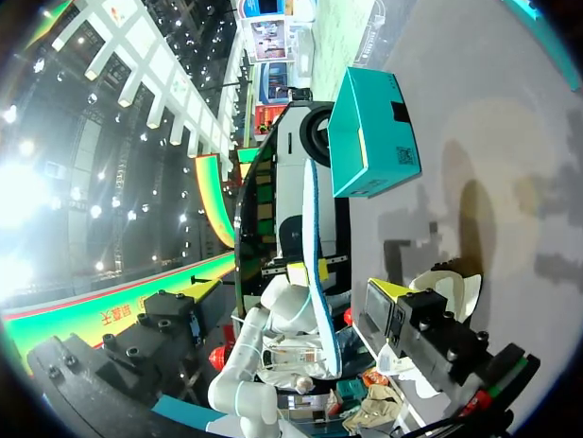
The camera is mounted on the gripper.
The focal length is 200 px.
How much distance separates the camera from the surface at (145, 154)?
About 4.62 m.
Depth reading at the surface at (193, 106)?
About 6.03 m.
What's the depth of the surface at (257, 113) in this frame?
About 6.63 m.
